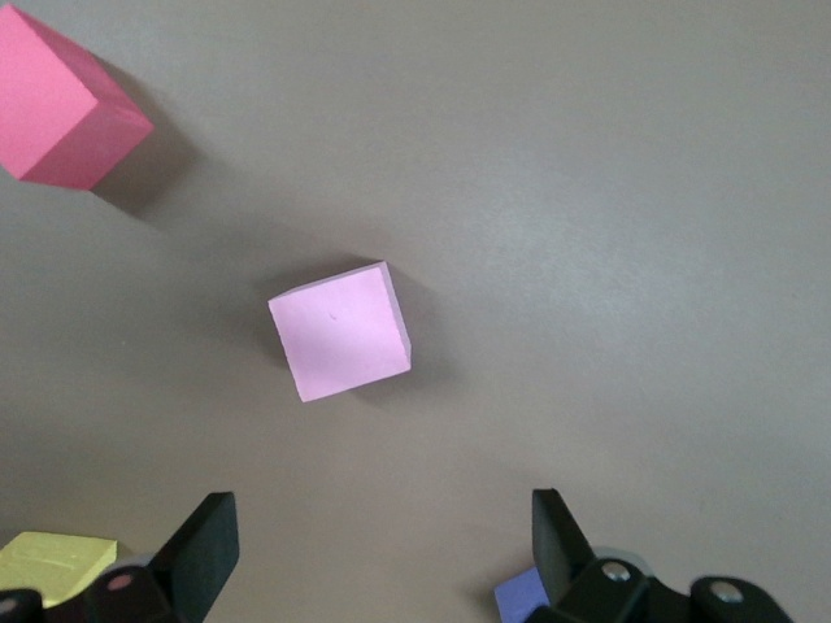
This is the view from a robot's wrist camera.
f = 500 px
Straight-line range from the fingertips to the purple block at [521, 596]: 0.237 meters.
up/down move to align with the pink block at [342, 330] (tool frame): 0.038 meters up.
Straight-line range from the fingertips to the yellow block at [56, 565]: 0.287 meters.
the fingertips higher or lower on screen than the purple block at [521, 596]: Higher.
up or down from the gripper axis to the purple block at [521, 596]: Down.
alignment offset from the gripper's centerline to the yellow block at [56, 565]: 0.219 meters to the left, then 0.118 meters down.
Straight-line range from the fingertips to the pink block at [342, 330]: 0.123 meters.
